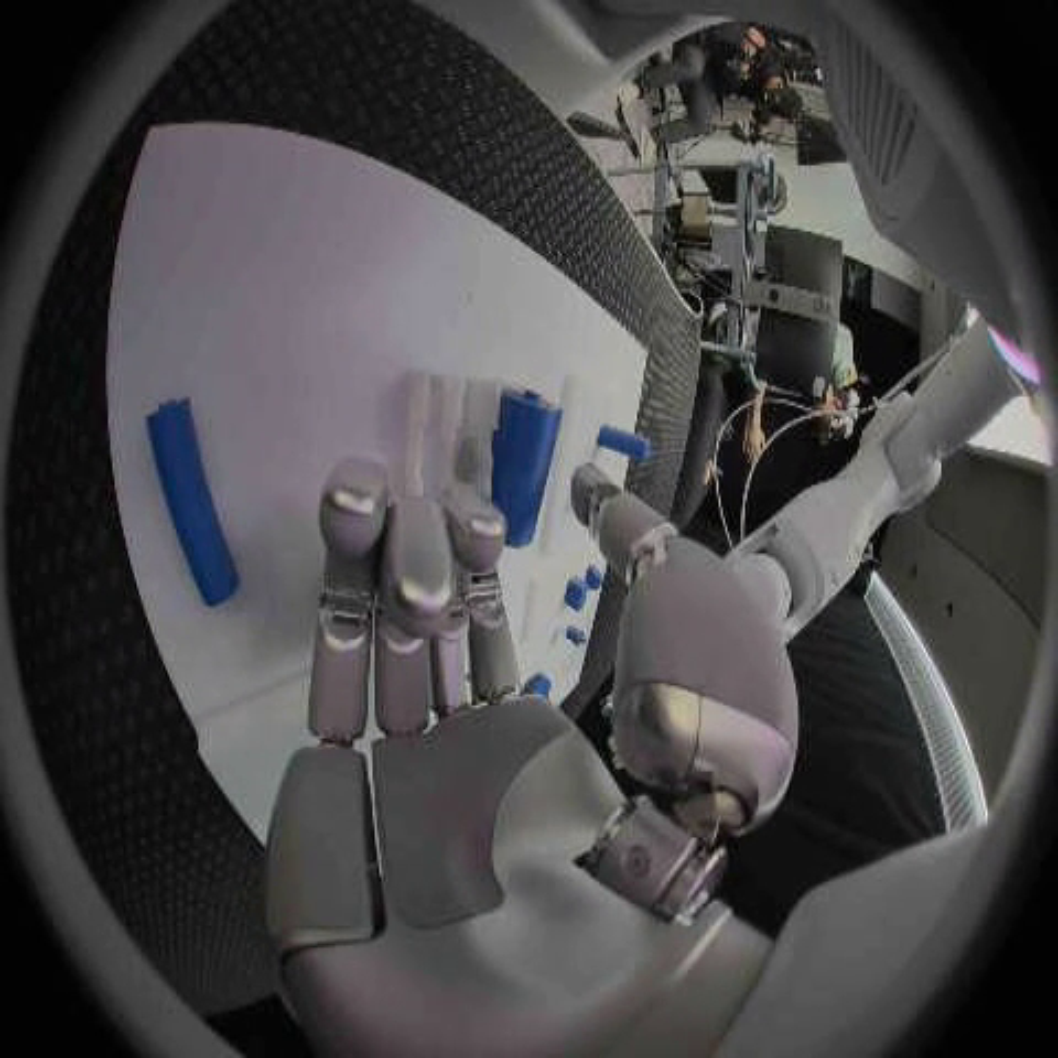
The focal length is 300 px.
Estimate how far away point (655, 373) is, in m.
0.342
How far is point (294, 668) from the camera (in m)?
0.102
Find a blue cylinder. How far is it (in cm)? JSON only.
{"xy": [523, 461], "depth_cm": 13.7}
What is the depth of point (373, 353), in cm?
10.0
